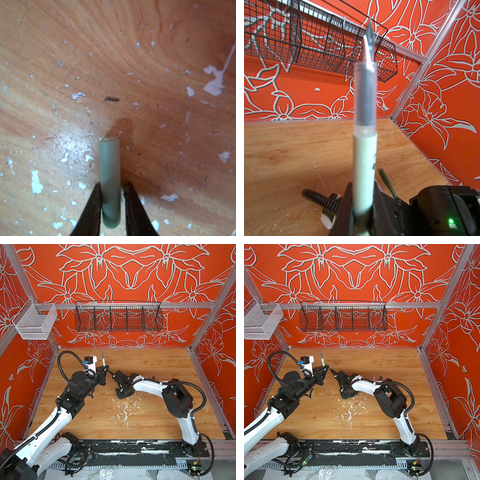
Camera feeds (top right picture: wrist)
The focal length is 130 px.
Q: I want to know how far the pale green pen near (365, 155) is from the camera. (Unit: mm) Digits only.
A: 62
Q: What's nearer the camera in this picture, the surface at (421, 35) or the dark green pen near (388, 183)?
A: dark green pen near (388, 183)
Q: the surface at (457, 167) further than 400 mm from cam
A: Yep
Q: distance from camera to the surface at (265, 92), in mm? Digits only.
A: 462
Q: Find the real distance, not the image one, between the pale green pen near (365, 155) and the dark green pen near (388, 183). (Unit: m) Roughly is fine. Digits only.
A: 0.48
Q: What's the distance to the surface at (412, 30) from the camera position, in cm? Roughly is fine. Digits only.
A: 61
